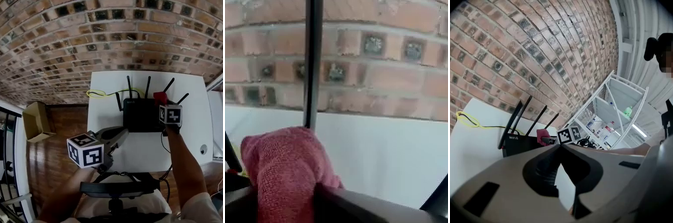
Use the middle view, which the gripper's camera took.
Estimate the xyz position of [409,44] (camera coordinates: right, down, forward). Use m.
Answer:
(0.144, -0.125, 0.276)

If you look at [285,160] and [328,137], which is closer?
[285,160]

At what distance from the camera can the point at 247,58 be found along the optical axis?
0.879 feet

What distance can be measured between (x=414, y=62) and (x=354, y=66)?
0.123 metres

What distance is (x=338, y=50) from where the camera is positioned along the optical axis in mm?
276

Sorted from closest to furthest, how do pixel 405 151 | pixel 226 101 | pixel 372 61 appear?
pixel 405 151 → pixel 372 61 → pixel 226 101

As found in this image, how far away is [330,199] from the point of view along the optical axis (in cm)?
8.3

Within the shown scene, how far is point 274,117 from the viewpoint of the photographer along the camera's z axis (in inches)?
11.98

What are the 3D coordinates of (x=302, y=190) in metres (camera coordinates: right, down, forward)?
(-0.018, 0.047, 0.081)

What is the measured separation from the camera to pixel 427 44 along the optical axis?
0.905ft

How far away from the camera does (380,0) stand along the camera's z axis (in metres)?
0.234

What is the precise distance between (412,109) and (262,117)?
34.0 centimetres

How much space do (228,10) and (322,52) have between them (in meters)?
0.210

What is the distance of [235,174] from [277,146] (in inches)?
3.41

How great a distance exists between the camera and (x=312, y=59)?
3.40 inches

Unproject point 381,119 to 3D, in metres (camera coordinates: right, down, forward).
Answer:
(0.102, 0.016, 0.345)

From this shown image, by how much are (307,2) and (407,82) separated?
0.292m

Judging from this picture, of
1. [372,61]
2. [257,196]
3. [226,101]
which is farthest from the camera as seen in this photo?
[226,101]

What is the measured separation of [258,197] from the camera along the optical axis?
74 mm

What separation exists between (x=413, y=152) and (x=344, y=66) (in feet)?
0.665

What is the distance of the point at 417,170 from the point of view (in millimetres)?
232

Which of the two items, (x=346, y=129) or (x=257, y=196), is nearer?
(x=257, y=196)

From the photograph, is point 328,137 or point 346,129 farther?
point 346,129
